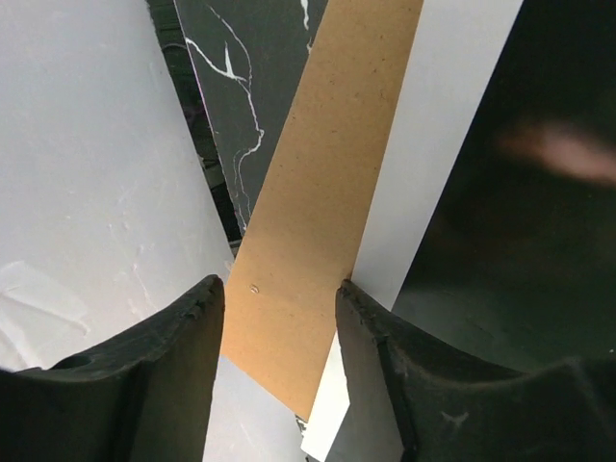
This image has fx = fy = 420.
How far away does the spot at 2,64 sit from the point where this was shot in inches? Format: JSON
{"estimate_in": 5.8}
The spot at 516,54 is how far from the spot at 199,83 in inches? Format: JSON
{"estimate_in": 3.6}
Estimate the distance from the camera to the spot at 377,231. Give it in inches. Format: JSON
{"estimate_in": 5.0}
The spot at 340,423 vs the spot at 516,54: is the first one nearer the camera? Format: JSON
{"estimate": false}
Please tell me the depth of the spot at 462,112 as seen from the camera. Give it in inches. Format: JSON
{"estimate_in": 3.7}
